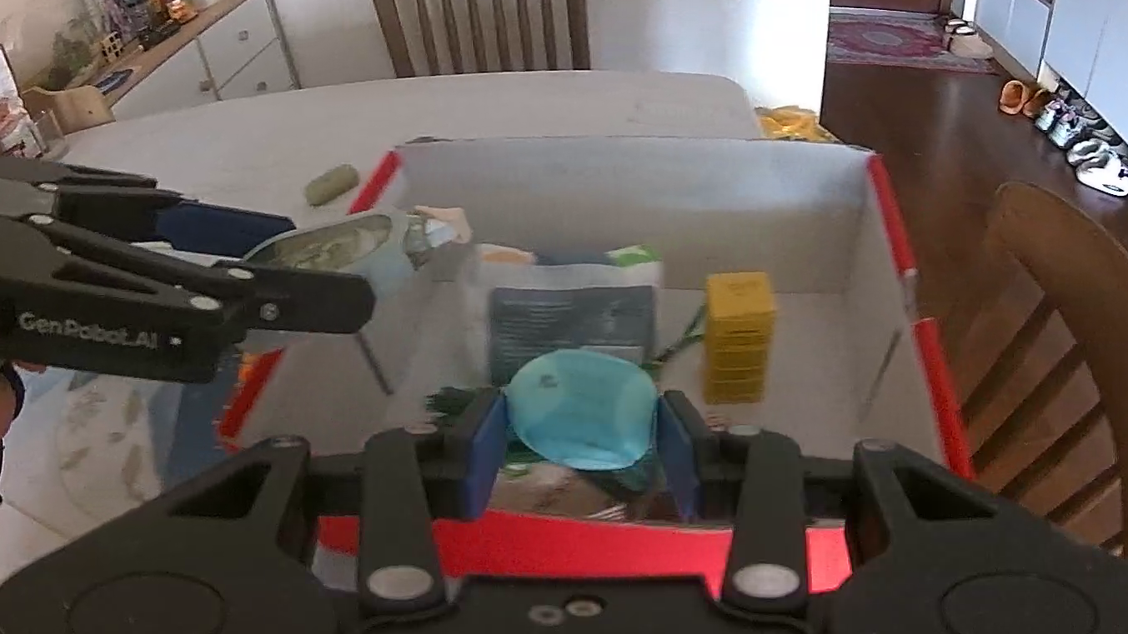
<question>After a horizontal flip of the image, would the white packet at 574,312 sit on the right side of the dispenser?</question>
<answer>no</answer>
<question>Of the two ends of the x-interval covering the white packet at 574,312 and the dispenser, which, left or right, is set by the dispenser?</question>
<answer>left</answer>
<question>Towing the white packet at 574,312 and the dispenser away from the lens together, is the white packet at 574,312 the trailing one?</question>
<answer>no</answer>
